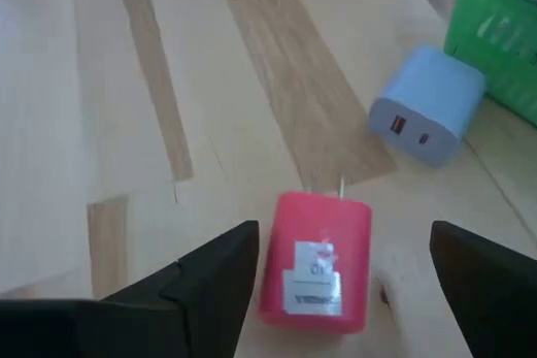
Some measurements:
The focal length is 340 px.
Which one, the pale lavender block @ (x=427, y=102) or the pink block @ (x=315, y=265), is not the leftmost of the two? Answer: the pale lavender block
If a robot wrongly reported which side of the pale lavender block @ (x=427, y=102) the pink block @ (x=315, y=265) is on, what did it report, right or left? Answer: right
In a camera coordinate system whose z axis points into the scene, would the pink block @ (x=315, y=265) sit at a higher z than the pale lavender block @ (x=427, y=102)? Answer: no
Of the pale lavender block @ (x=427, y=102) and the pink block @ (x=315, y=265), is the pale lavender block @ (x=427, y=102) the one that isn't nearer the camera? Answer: yes
